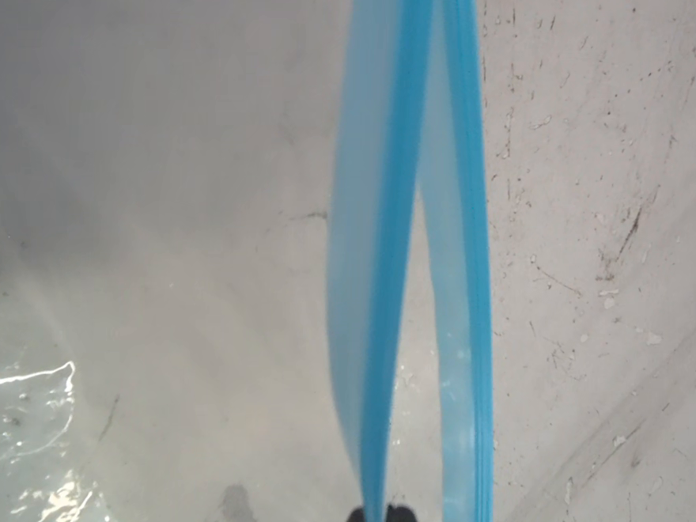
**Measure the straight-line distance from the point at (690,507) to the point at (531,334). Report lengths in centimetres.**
Roughly 15.2 centimetres

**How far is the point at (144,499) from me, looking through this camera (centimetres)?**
Roughly 17.0 centimetres

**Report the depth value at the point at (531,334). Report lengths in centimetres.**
Roughly 21.1 centimetres

